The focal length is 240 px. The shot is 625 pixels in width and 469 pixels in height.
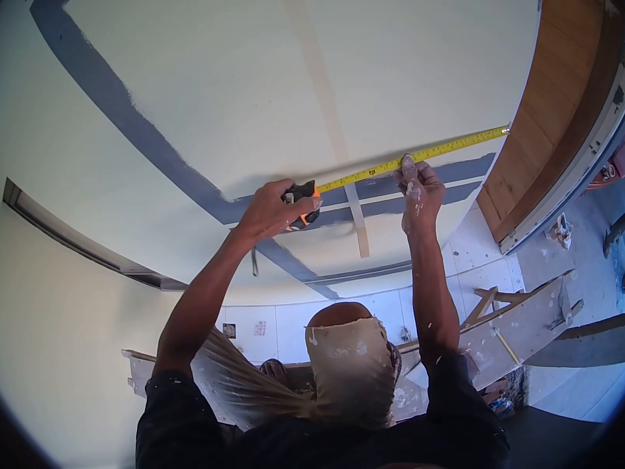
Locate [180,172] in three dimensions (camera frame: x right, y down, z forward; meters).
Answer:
(-0.246, -0.106, 0.386)

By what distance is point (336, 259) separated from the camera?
3.158ft

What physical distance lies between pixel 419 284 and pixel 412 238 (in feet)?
0.264

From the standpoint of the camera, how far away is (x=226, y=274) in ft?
1.102

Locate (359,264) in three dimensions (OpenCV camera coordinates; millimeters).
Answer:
(209, 137, 1054)

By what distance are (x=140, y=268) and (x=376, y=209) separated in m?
1.303

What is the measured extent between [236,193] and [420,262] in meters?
0.367

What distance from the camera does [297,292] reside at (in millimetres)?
1927

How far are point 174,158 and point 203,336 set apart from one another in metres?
0.304

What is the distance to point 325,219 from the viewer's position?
586 millimetres

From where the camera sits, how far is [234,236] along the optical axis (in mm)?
344

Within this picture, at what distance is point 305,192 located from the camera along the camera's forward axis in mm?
371

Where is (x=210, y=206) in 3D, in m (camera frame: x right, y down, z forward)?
(-0.228, -0.056, 0.498)

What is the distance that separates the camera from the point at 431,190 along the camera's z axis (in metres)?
0.349

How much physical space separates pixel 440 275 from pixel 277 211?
10.92 inches

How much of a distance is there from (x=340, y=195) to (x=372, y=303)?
4.582 feet

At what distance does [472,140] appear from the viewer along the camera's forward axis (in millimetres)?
334

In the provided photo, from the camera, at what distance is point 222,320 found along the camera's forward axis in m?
1.954
